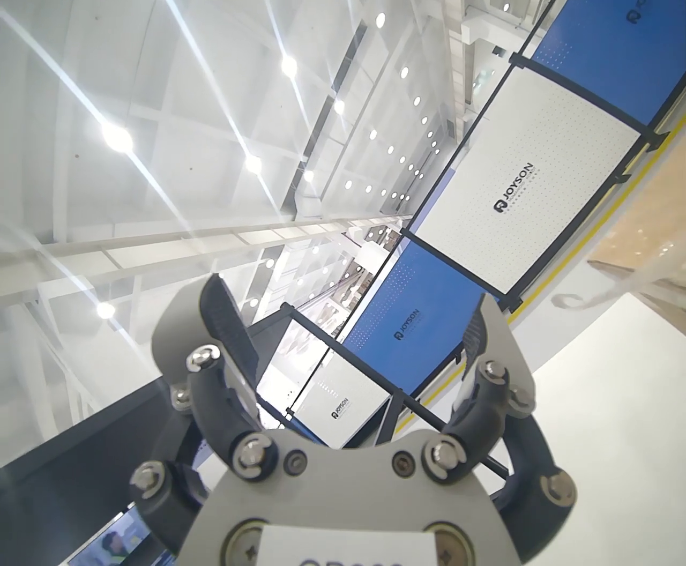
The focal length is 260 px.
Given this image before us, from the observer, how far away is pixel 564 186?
5.886 ft

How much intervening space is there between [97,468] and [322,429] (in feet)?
10.899

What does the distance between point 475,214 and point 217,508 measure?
7.730 feet

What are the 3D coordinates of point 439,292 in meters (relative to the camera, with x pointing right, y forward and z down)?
(0.813, 2.340, 0.082)

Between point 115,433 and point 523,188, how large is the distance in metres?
2.447

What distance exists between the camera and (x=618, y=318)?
1.089ft

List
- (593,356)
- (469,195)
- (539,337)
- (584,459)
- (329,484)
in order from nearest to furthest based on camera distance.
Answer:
(329,484) → (584,459) → (593,356) → (539,337) → (469,195)

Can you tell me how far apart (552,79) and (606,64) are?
0.371m

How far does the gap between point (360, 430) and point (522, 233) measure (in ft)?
6.650

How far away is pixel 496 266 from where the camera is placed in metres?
2.112

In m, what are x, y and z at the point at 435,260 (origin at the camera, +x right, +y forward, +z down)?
(0.758, 2.278, -0.206)

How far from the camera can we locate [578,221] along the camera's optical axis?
1.817 metres

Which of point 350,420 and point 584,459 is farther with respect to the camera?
point 350,420

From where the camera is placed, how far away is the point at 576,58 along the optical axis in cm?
154.2

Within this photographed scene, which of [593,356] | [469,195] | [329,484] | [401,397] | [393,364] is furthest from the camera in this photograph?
[393,364]

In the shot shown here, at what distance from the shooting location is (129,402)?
1.061 ft

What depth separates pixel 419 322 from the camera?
247.7 centimetres

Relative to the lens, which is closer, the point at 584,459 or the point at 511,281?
the point at 584,459

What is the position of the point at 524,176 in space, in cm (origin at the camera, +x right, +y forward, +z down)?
(130.9, 187.6, -80.5)

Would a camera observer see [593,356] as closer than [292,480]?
No

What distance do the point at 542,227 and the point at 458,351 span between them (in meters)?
1.268

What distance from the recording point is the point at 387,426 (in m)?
0.498

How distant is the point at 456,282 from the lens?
2.263 metres
